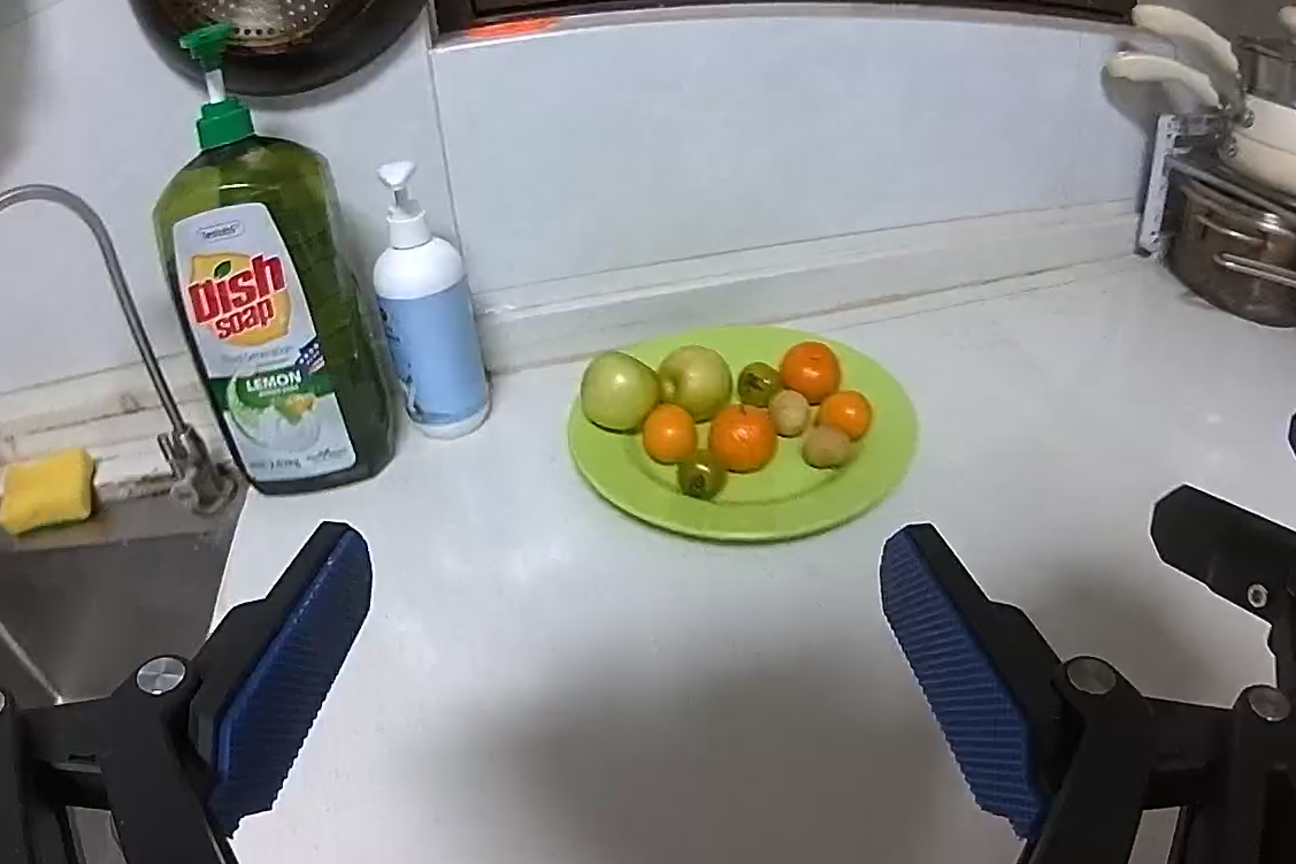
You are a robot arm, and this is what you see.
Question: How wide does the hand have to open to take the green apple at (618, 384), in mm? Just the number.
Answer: 46

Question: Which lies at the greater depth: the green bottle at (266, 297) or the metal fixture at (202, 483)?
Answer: metal fixture

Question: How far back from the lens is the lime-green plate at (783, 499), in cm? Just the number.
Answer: 38.8

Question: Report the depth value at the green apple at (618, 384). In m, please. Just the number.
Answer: 0.432

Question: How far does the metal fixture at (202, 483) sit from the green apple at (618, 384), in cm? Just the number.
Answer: 30.8

